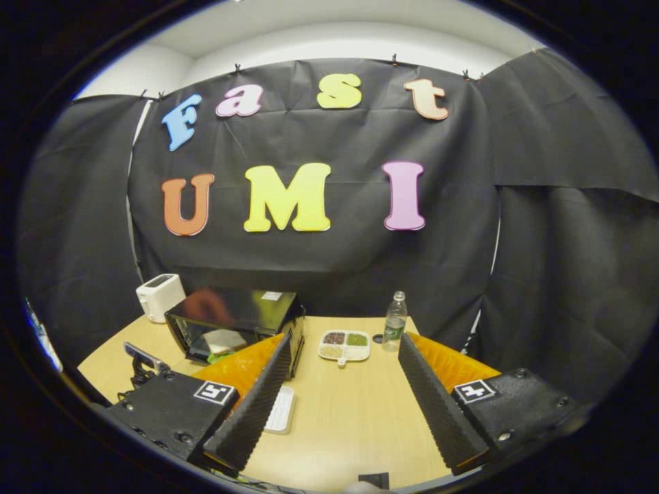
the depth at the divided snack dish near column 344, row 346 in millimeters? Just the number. 598
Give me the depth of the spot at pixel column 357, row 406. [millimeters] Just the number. 372
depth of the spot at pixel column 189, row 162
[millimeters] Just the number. 777
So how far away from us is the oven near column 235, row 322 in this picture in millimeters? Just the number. 439
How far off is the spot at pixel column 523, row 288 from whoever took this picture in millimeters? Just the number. 562
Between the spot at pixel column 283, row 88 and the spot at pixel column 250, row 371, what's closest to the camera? spot at pixel column 250, row 371
